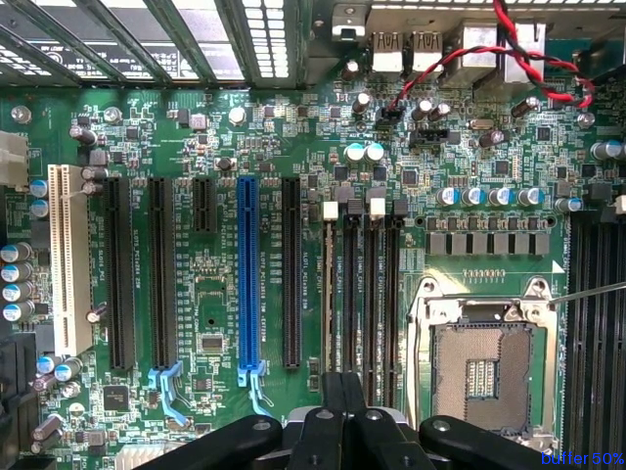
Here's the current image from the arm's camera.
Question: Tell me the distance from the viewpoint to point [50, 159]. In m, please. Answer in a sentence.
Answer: That's 0.181 m.

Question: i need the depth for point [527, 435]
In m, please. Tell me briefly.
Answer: Approximately 0.195 m.

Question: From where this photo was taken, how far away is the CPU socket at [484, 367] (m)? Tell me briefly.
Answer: Looks like 0.195 m.

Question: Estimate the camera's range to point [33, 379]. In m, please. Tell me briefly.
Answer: About 0.182 m from the camera.

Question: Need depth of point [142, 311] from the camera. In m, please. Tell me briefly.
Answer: Approximately 0.189 m.

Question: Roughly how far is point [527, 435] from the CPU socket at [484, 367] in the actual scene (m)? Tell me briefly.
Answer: Estimated: 0.041 m.

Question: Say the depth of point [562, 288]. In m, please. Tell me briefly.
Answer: 0.195 m.

